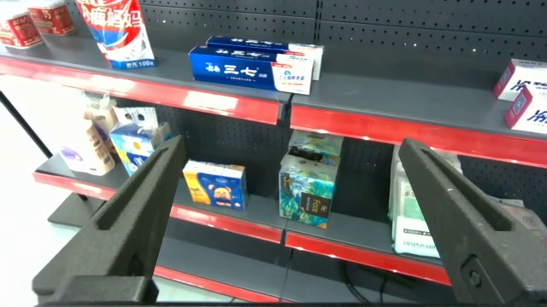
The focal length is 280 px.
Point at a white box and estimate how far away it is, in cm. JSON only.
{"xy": [526, 113], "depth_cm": 41.3}
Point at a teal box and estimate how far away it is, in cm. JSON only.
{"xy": [306, 176], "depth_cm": 64.9}
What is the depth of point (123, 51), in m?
0.551
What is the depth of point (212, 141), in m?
1.016
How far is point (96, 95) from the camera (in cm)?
84.3
